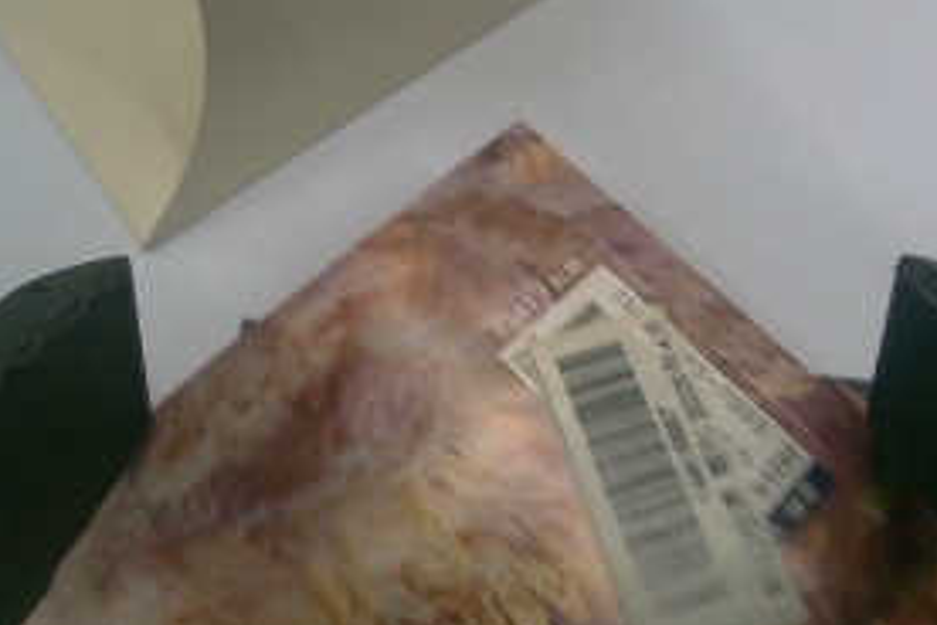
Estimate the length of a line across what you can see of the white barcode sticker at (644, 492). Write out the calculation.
True size ≈ 1.6 cm
Edge pixels: (590, 517), (708, 465)
Apparent size = sqrt((708 - 590)^2 + (517 - 465)^2) = 129 px
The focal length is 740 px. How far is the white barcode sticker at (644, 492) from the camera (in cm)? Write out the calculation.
Distance from the camera = focal length * true size / apparent size = 740 * 1.6 / 129 = 9.2 cm
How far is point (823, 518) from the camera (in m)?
0.09
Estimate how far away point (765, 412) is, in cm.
9.3
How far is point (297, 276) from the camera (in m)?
0.14
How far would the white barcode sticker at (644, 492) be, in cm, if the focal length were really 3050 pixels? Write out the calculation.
Distance from the camera = focal length * true size / apparent size = 3050 * 1.6 / 129 = 37.8 cm
